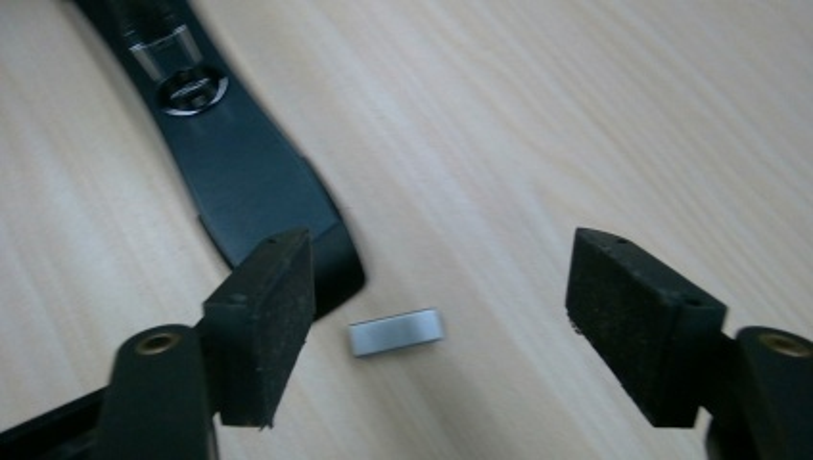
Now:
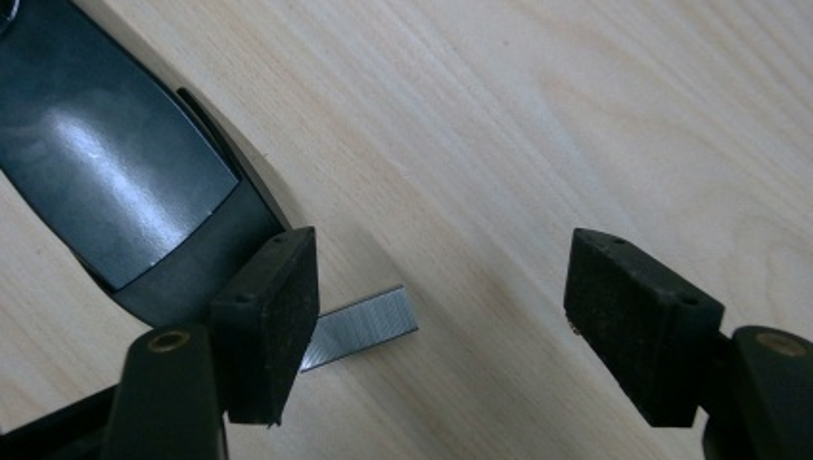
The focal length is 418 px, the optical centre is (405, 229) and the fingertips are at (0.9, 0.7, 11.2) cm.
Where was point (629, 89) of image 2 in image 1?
[594, 203]
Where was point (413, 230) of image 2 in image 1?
[442, 275]
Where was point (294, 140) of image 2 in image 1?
[371, 202]
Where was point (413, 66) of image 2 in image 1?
[456, 167]
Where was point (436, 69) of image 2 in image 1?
[470, 172]
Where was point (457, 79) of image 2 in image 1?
[483, 180]
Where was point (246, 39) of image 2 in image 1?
[350, 133]
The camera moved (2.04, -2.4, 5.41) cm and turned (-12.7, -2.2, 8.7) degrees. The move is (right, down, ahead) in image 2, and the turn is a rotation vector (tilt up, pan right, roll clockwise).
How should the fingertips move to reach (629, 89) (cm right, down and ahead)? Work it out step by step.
Same point in image 1: (594, 203)
Lens distortion: small, but the point shifts too little to triangulate reliably
Depth by eye: about 13.1 cm
Right of the camera = (x - centre x) * depth / focal length = (629 - 405) * 13.1 / 418 = 7.0 cm
Down from the camera = (y - centre y) * depth / focal length = (89 - 229) * 13.1 / 418 = -4.4 cm
From the fingertips = (right, down, depth) - fingertips = (7.0, -4.4, 13.1) - (0.9, 0.7, 11.2) = (6.1, -5.1, 1.9) cm
Is that point where the fingertips would close? no
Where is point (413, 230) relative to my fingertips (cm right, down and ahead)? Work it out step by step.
Same point in image 1: (442, 275)
Lens distortion: small
Without the rotation = (442, 275) rotated by (12.7, 2.2, -8.7) degrees = (458, 175)
Shift in y = 175 - 230 = -55 px
Pixels from centre = 175 - 229 = -54 px
Depth = (focal length * move down - pixels from centre * move ahead) / shift = (418 * (-2.4) - (-54) * 5.41) / (-55) = (-1003.2 - (-292.14)) / (-55) = -711.06 / (-55) = 12.9 cm
Right of the camera = (x - centre x) * depth / focal length = (413 - 405) * 12.9 / 418 = 0.2 cm
Down from the camera = (y - centre y) * depth / focal length = (230 - 229) * 12.9 / 418 = 0.0 cm
From the fingertips = (right, down, depth) - fingertips = (0.2, 0.0, 12.9) - (0.9, 0.7, 11.2) = (-0.7, -0.7, 1.7) cm
Is that point where the fingertips would close? no
